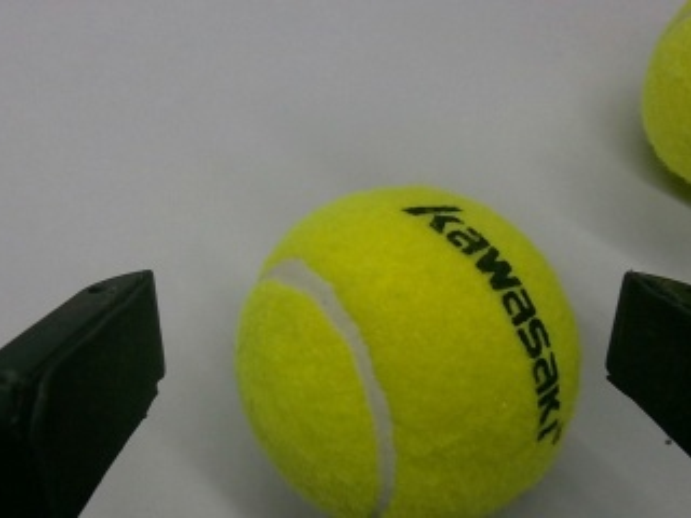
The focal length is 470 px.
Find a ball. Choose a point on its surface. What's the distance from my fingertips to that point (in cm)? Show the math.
Where the fingertips would meet: at (381, 286), depth ~ 11.2 cm
Ball: at (407, 350), depth ~ 6.6 cm
Forward = object depth - fingertip depth = 6.6 - 11.2 = -4.6 cm
Right of the fingertips ~ 0.0 cm
Down from the fingertips ~ 0.6 cm
Distance = sqrt(forward**2 + right**2 + down**2) = sqrt((-4.6)**2 + 0.0**2 + 0.6**2) = 4.6 cm
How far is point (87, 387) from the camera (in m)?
0.065
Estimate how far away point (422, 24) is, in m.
0.181
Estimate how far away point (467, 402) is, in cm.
6.6
